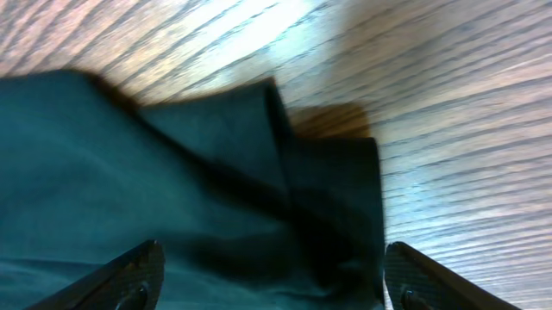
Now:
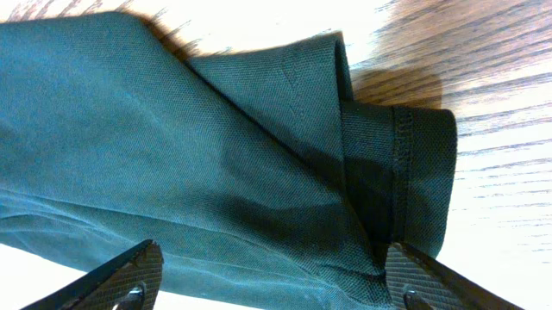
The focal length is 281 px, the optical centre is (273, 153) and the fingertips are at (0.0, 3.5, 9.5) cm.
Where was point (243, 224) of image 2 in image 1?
[201, 260]
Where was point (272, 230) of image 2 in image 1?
[228, 263]
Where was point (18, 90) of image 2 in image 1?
out of view
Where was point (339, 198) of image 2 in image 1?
[288, 225]
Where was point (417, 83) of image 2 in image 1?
[347, 116]
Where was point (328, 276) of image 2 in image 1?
[282, 303]
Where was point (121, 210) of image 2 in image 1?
[81, 260]
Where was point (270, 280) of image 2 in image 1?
out of view
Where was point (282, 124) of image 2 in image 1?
[229, 164]
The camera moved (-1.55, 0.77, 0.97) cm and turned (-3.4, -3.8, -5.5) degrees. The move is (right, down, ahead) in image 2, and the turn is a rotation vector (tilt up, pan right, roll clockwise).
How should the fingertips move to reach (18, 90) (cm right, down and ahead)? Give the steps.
Same point in image 1: out of view, so can't triangulate
Estimated depth ~ 16.8 cm
Right of the camera ~ -15.5 cm
Down from the camera ~ -3.8 cm
Offset = (right, down, depth) - fingertips = (-15.5, -3.8, 16.8) - (0.0, 3.5, 9.5) = (-15.5, -7.3, 7.3) cm
If I closed now, would that point be between the fingertips? no
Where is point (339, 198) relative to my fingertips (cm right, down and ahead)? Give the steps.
Same point in image 1: (288, 225)
Lens distortion: small
Without the rotation = (288, 225) rotated by (3.4, 3.8, 5.5) degrees = (300, 210)
Shift in x = 300 - 339 = -39 px
Pixels from centre = 300 - 273 = 27 px
Depth = (focal length * move right - pixels from centre * move ahead) / shift = (281 * (-1.55) - 27 * 0.97) / (-39) = (-435.55 - 26.19) / (-39) = -461.74 / (-39) = 11.8 cm
Right of the camera = (x - centre x) * depth / focal length = (339 - 273) * 11.8 / 281 = 2.8 cm
Down from the camera = (y - centre y) * depth / focal length = (198 - 153) * 11.8 / 281 = 1.9 cm
Offset = (right, down, depth) - fingertips = (2.8, 1.9, 11.8) - (0.0, 3.5, 9.5) = (2.8, -1.6, 2.3) cm
If I closed now, would that point be between the fingertips? no
